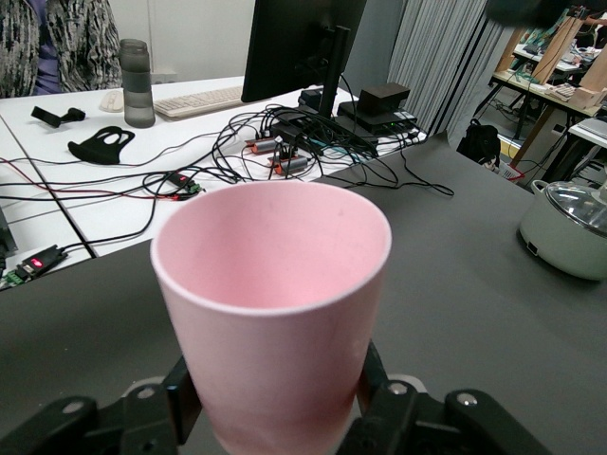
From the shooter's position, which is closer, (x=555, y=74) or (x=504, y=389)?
(x=504, y=389)

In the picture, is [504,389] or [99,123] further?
[99,123]

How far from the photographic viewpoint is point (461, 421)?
100mm

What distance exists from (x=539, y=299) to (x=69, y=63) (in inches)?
64.99

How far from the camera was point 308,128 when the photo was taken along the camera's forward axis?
1.092m

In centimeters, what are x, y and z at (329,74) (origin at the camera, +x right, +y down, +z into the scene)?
(6.4, -43.9, 102.4)

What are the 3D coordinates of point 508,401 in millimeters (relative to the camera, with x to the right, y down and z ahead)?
(323, 272, 582)

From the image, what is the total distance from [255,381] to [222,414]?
3.0 cm

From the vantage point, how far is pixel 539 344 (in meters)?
0.686

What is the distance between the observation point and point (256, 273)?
149 millimetres

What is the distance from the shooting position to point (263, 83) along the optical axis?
92.0cm

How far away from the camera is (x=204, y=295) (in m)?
0.132

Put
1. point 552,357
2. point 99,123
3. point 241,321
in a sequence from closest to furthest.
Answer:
point 241,321, point 552,357, point 99,123

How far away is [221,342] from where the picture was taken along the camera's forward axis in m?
0.088

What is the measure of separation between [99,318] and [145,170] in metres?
0.421

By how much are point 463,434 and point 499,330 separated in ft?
2.258

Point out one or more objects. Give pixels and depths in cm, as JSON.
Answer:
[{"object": "cup", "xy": [275, 313], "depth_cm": 8.0}]

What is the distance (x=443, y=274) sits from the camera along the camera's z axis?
0.780m
